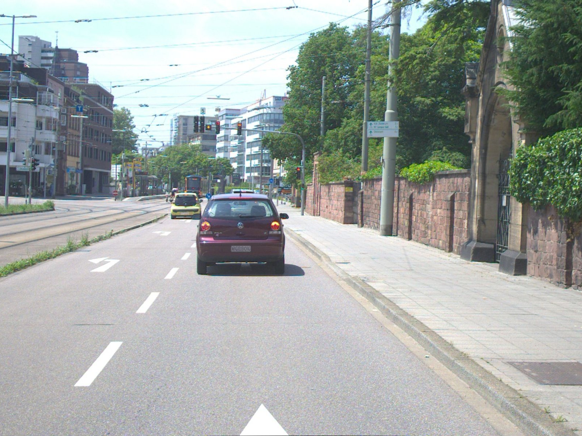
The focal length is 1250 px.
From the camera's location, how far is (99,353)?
11.5m

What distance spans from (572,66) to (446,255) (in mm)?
8690

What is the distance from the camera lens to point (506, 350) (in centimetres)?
1130

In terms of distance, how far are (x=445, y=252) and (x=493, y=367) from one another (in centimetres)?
1813

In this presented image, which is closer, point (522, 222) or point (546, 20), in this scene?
point (546, 20)

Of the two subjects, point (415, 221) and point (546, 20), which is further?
point (415, 221)

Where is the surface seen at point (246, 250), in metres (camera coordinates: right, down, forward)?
(-0.77, 0.57, 21.67)

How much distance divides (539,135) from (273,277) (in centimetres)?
522

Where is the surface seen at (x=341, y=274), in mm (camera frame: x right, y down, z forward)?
(898, 1008, 22457)

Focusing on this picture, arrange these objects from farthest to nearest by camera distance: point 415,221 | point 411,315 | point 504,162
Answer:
point 415,221, point 504,162, point 411,315

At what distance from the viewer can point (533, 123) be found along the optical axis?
71.2ft

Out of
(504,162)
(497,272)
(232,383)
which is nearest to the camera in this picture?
(232,383)

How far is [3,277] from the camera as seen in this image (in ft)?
69.0

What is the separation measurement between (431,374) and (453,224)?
68.1 ft

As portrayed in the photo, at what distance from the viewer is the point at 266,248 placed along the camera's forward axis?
21.6 meters

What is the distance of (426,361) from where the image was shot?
11175mm

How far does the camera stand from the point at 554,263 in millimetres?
20317

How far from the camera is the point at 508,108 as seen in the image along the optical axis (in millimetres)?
24967

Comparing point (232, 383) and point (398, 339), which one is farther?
point (398, 339)

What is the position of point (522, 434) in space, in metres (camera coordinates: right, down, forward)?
(1.46, 1.36, 7.87)

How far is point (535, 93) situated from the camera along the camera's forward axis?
20.3m

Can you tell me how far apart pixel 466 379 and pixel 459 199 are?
19.4 metres

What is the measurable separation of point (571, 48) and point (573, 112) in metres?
1.15
